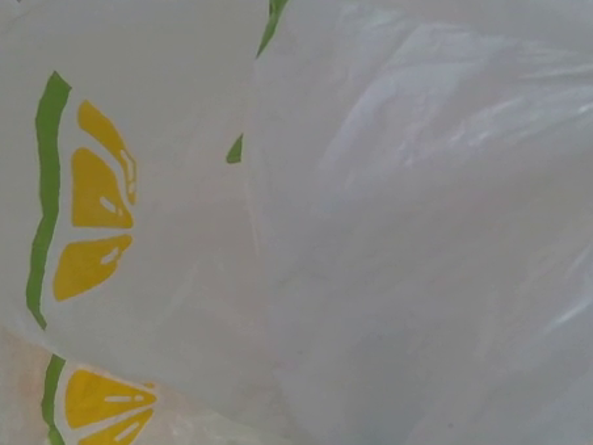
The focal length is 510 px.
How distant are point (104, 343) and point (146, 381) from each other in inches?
1.11

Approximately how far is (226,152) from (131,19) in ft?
0.288

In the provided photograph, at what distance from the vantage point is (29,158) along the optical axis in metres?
0.273

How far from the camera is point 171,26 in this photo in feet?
0.957

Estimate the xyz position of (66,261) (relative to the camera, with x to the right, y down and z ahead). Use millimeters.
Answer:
(-115, 20, 265)

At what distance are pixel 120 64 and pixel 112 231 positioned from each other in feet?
0.297

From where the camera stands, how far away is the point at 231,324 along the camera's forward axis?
273mm

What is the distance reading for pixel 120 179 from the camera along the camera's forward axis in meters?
0.280

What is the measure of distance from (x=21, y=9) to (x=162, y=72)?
78 mm

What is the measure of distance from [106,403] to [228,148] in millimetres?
146

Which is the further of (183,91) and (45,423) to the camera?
(183,91)

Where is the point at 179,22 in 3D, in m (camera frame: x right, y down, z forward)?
(-0.064, -0.109, 0.292)

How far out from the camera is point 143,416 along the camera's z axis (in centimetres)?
25.8

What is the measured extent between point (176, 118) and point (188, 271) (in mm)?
84

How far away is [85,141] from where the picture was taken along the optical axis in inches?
10.94

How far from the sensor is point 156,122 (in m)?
0.288

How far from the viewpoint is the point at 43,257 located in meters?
0.263

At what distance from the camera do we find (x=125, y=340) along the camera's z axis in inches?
10.28

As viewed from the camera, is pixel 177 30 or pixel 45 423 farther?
pixel 177 30

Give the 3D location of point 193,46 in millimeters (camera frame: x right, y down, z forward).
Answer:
(-56, -96, 292)
